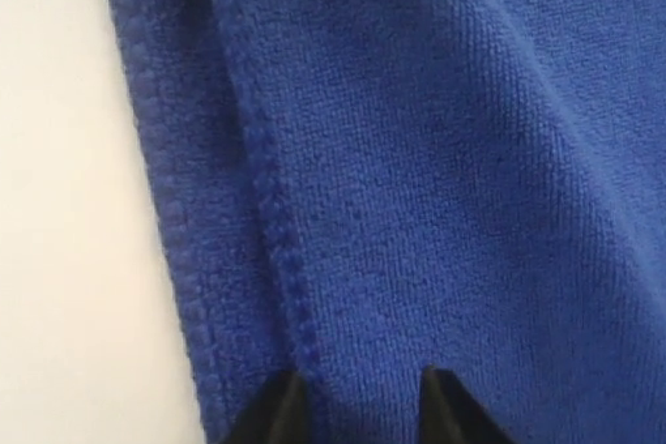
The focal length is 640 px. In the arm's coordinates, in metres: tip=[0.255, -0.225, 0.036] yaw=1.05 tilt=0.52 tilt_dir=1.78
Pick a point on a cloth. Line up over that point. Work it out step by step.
Cloth: pixel (486, 197)
Where the gripper would land: (346, 405)
Error right in the image ~ 0.029 m
Error up in the image ~ 0.042 m
Image right, in the arm's axes = (cos(yaw), sin(yaw)) = (cos(1.05), sin(1.05)) = (0.498, 0.867)
Image up, in the arm's axes = (-sin(yaw), cos(yaw)) = (-0.867, 0.498)
Move = error right * image right + error up * image up = 0.029 * (0.498, 0.867) + 0.042 * (-0.867, 0.498) = (-0.022, 0.046) m
New position = tip + move = (0.255, -0.225) + (-0.022, 0.046) = (0.233, -0.179) m
Length of the move = sqrt((-0.022)**2 + 0.046**2) = 0.051 m
Lined up to begin with (within 0.02 m)? 0.051 >= 0.02, so no
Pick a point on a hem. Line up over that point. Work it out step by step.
Hem: pixel (281, 238)
Where the gripper would land: (346, 405)
Error right in the image ~ -0.013 m
Error up in the image ~ 0.033 m
Image right, in the arm's axes = (cos(yaw), sin(yaw)) = (cos(1.05), sin(1.05)) = (0.498, 0.867)
Image up, in the arm's axes = (-sin(yaw), cos(yaw)) = (-0.867, 0.498)
Move = error right * image right + error up * image up = -0.013 * (0.498, 0.867) + 0.033 * (-0.867, 0.498) = (-0.035, 0.005) m
New position = tip + move = (0.255, -0.225) + (-0.035, 0.005) = (0.220, -0.220) m
Length of the move = sqrt((-0.035)**2 + 0.005**2) = 0.035 m
Lined up to begin with (within 0.02 m)? 0.035 >= 0.02, so no
